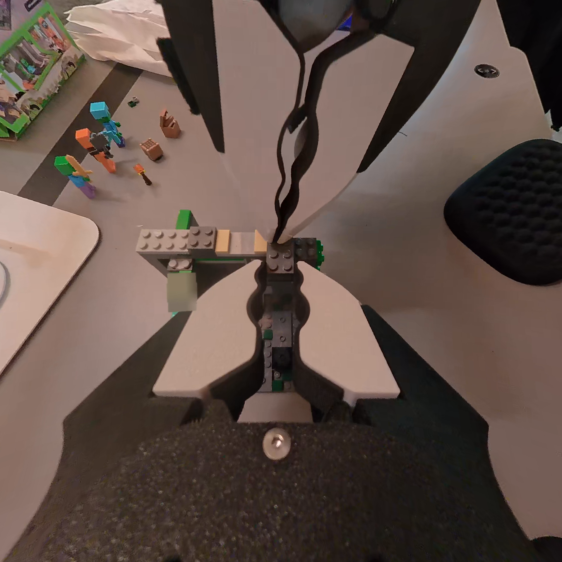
From the camera's viewpoint, the closer of the green plate @ <184, 219> and the green lego box @ <33, 67> is the green plate.
The distance from the green lego box @ <33, 67> to the lego build @ <162, 241> is 39 cm.
In this photo, of the lego build @ <162, 241> and the spot at pixel <329, 282>, the one closer to the camera is the spot at pixel <329, 282>.
Measured from the camera, the spot at pixel <216, 267> is 16 cm away.
Of the spot at pixel <476, 47> and the torch @ <142, 174>, the one in front from the camera's view is the torch @ <142, 174>.
